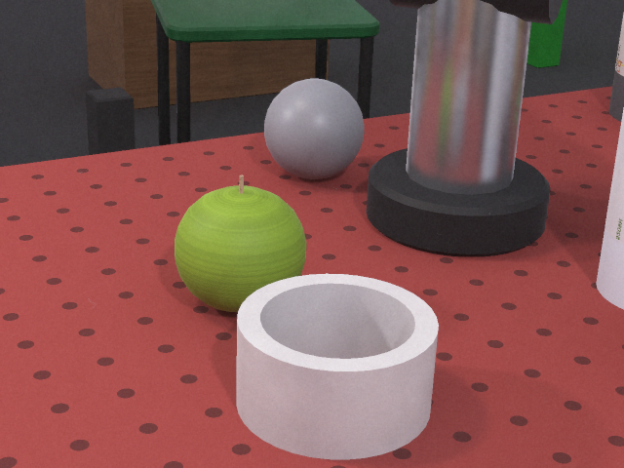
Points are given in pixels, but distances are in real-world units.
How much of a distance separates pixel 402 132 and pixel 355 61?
110.24 inches

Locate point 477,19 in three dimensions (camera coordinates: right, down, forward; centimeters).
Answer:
(10.1, -13.2, 69.2)

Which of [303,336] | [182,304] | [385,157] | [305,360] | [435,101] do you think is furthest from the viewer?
[385,157]

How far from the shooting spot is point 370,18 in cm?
234.0

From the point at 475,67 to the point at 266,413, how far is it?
284mm

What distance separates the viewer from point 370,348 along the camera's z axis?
59.7 centimetres

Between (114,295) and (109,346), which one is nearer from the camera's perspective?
(109,346)

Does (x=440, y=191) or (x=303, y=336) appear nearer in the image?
(x=303, y=336)

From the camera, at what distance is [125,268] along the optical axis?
0.701m

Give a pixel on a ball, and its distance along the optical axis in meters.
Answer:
[314,129], 0.802 meters

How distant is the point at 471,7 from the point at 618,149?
0.408 feet

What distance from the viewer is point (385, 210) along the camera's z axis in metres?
0.746

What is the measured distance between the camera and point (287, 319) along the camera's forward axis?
0.585 m

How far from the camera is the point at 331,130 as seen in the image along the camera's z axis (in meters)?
0.804

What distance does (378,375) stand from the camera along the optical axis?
51.2cm

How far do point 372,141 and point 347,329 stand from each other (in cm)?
35.7

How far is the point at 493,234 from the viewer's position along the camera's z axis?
0.725 m

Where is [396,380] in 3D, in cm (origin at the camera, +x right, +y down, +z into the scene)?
(3.9, 6.7, 51.9)
